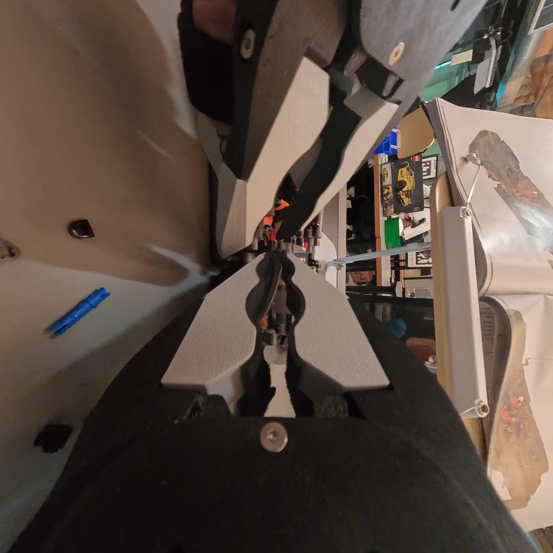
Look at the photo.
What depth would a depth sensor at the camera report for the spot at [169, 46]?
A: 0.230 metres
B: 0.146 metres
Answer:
B
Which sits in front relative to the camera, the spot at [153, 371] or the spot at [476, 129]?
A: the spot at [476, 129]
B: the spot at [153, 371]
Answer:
B
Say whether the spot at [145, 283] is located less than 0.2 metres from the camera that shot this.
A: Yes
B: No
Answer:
A
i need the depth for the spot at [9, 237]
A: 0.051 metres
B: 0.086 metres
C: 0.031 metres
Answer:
B
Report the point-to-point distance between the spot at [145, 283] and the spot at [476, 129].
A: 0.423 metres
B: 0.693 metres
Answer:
A
